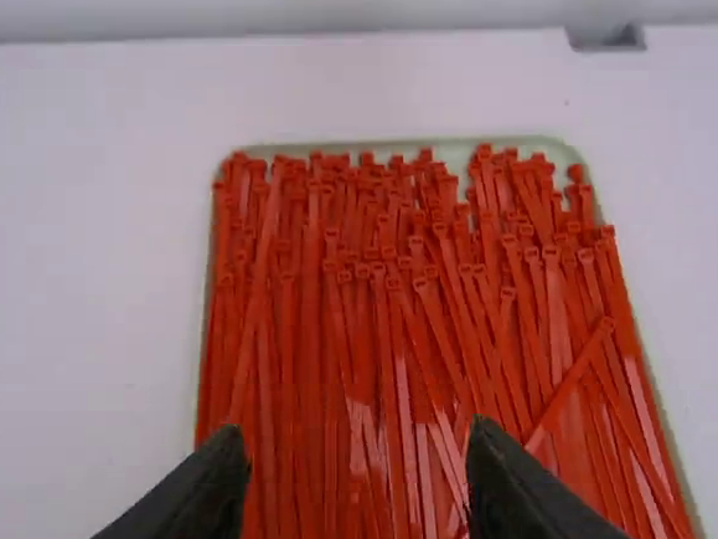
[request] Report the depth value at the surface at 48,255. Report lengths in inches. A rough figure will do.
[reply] 12 inches
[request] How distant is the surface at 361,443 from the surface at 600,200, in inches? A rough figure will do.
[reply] 9 inches
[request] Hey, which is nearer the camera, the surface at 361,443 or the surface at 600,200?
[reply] the surface at 361,443
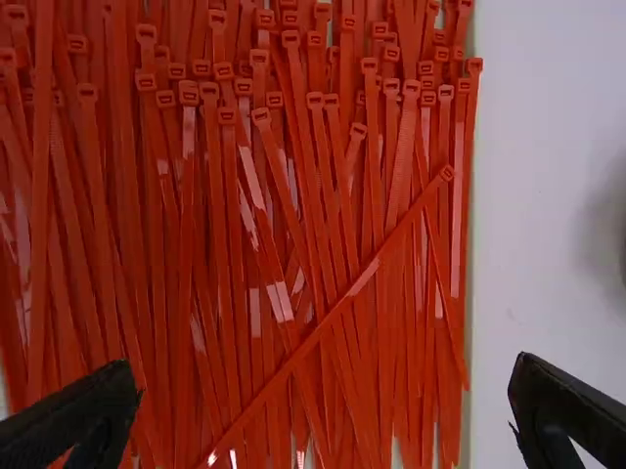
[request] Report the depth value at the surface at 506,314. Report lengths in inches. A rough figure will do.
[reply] 11 inches
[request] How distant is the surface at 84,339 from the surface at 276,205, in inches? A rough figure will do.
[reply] 5 inches
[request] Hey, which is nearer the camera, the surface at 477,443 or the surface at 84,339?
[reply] the surface at 84,339
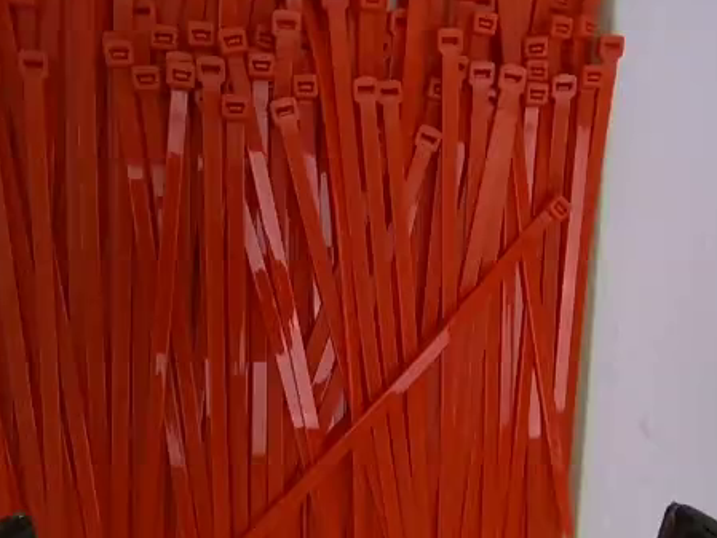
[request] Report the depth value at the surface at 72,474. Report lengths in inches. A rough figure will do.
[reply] 9 inches
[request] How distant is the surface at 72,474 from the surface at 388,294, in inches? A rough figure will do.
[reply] 5 inches
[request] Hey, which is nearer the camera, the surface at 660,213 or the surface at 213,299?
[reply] the surface at 213,299
